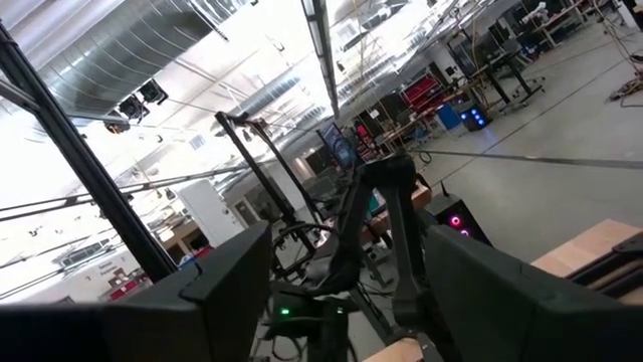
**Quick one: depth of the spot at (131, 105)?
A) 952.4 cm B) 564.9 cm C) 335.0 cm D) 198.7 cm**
C

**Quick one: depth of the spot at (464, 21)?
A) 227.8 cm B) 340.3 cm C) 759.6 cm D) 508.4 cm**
D

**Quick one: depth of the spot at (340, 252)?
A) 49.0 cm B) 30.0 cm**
A

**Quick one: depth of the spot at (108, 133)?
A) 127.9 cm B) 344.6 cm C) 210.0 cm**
B

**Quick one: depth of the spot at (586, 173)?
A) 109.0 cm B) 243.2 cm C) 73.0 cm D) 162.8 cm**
B

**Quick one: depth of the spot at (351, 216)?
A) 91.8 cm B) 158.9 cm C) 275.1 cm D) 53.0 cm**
D

